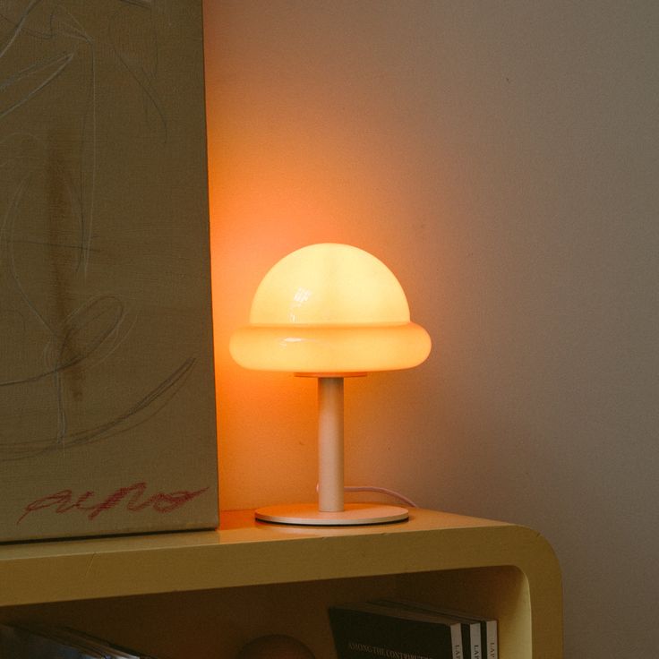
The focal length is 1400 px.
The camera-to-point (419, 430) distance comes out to 5.7ft.
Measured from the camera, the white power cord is 5.6ft away.
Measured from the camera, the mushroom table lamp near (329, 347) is 4.8ft away.
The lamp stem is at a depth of 5.0ft.
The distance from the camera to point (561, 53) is 5.9ft.
